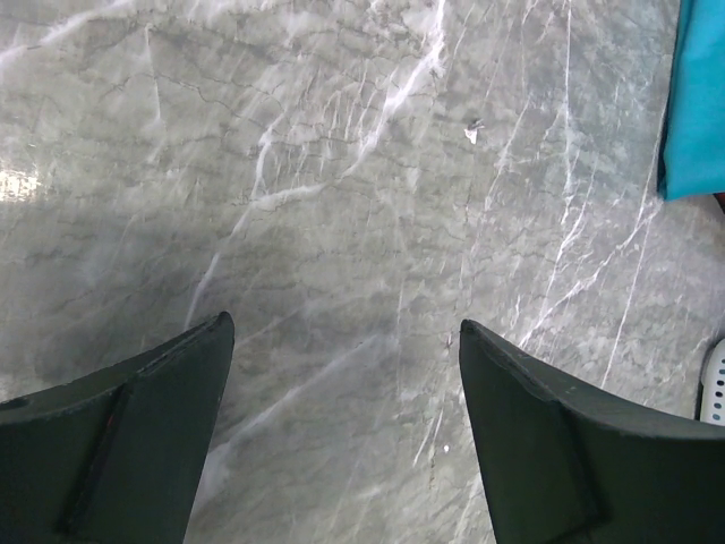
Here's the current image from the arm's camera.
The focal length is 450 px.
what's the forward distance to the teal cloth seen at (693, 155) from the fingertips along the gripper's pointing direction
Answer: about 21.8 centimeters
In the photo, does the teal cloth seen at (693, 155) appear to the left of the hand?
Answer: no
